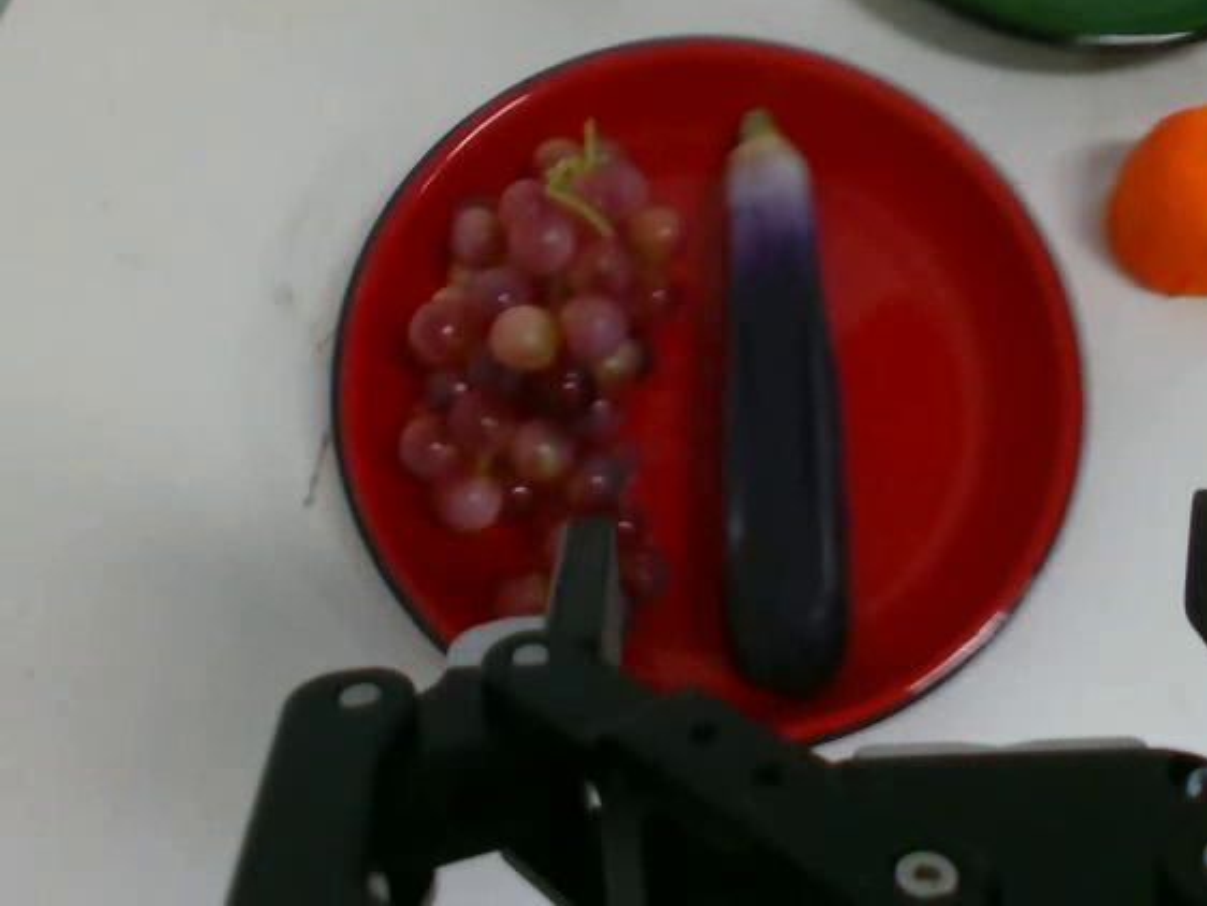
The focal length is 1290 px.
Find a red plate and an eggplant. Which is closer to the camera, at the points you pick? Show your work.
Red plate: pixel (948, 305), depth: about 45.5 cm
Eggplant: pixel (784, 443), depth: about 39.9 cm
Depths: 39.9 < 45.5
Closer to the camera: eggplant
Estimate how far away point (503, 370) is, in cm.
39.4
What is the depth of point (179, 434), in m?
0.459
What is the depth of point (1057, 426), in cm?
41.7
